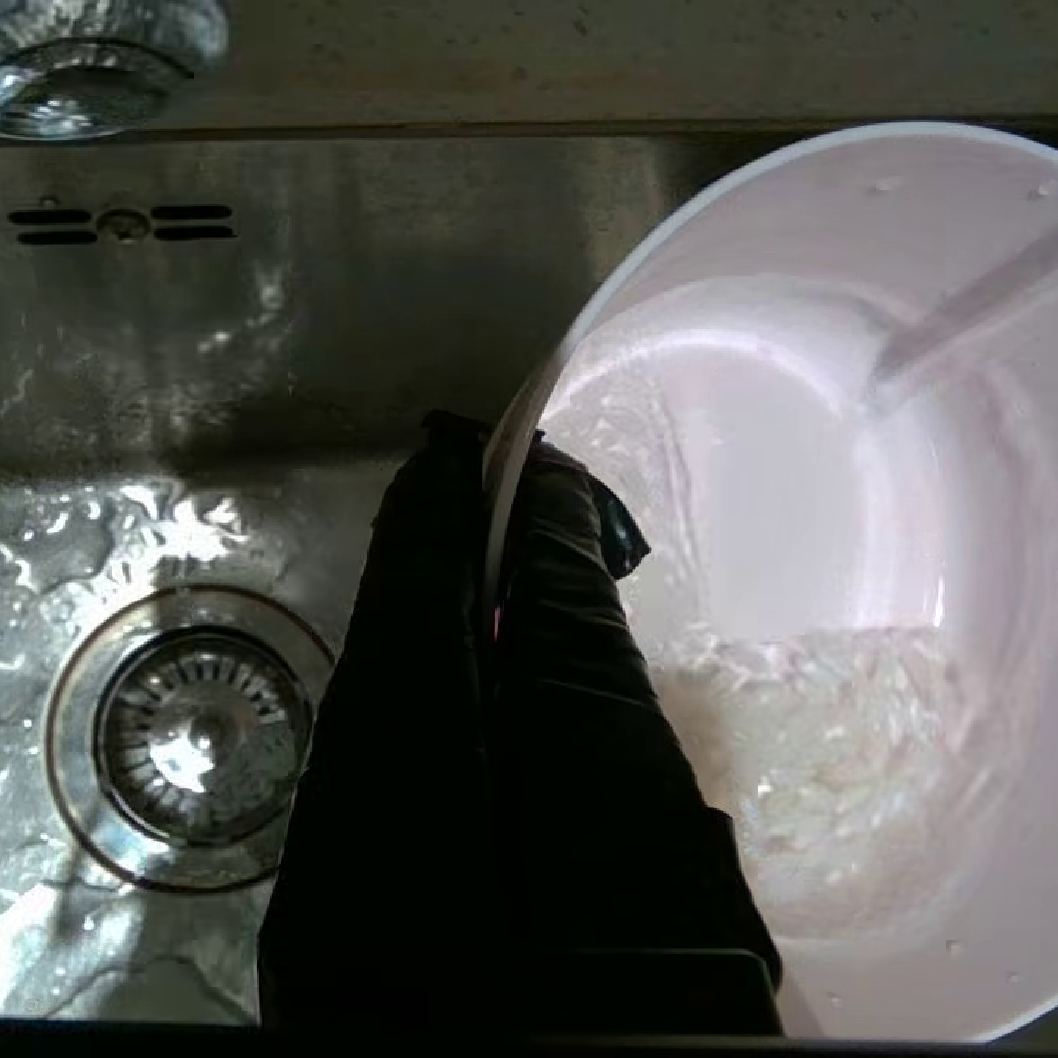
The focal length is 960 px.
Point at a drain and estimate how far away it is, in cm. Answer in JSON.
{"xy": [196, 678], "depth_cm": 38.3}
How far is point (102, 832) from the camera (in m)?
0.368
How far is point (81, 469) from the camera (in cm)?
37.8
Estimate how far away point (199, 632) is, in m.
0.386
